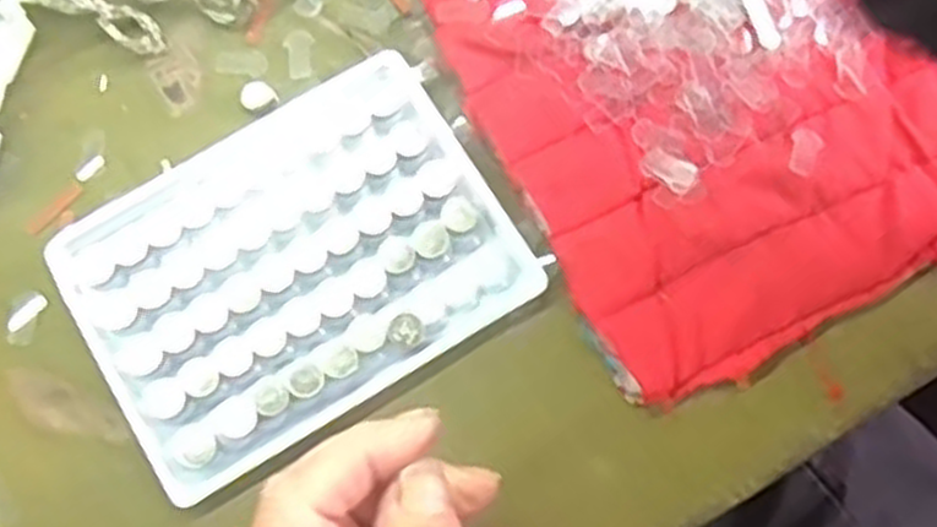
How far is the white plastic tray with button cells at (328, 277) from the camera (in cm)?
30.0
